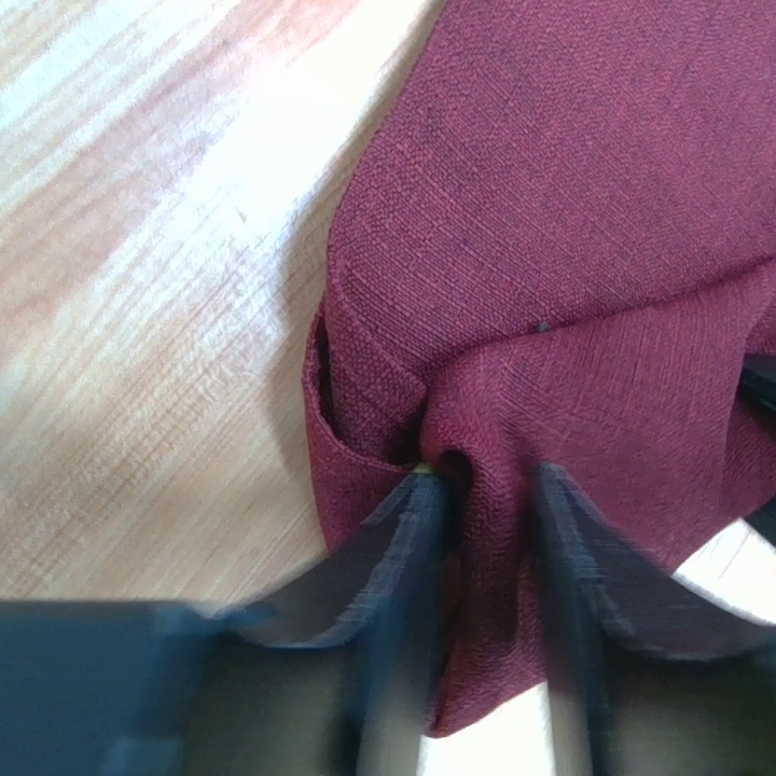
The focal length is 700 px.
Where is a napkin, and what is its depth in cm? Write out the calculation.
Pixel: (636, 210)
Edges: (424, 47), (755, 510)
Size in pixels = √((755 - 424)² + (510 - 47)²) = 569 px
True size ≈ 13.7 cm
Depth = focal length × true size / size in pixels = 700 × 13.7 / 569 = 16.9 cm
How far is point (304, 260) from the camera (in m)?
0.136
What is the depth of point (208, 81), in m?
0.122
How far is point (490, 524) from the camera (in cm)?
13.9
